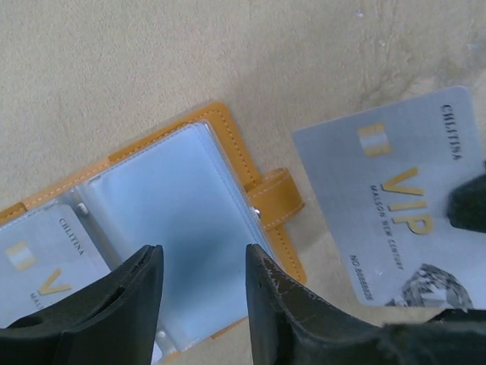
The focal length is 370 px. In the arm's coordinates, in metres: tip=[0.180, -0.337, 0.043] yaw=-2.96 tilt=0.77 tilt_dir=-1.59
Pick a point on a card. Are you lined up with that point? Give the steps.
Card: at (389, 157)
Where the gripper would land if lowered vertically: (196, 242)
Error right in the picture ≈ 0.054 m
Error up in the picture ≈ 0.039 m
Picture right, in the arm's axes = (cos(yaw), sin(yaw)) = (cos(-2.96), sin(-2.96)) = (-0.984, -0.181)
Picture up, in the arm's axes = (-sin(yaw), cos(yaw)) = (0.181, -0.984)
Move = error right * picture right + error up * picture up = 0.054 * (-0.984, -0.181) + 0.039 * (0.181, -0.984) = (-0.046, -0.048) m
Target = tip + move = (0.180, -0.337) + (-0.046, -0.048) = (0.134, -0.385) m
Distance to move = sqrt((-0.046)^2 + (-0.048)^2) = 0.066 m
Lined up (within 0.02 m)? 0.066 >= 0.02, so no
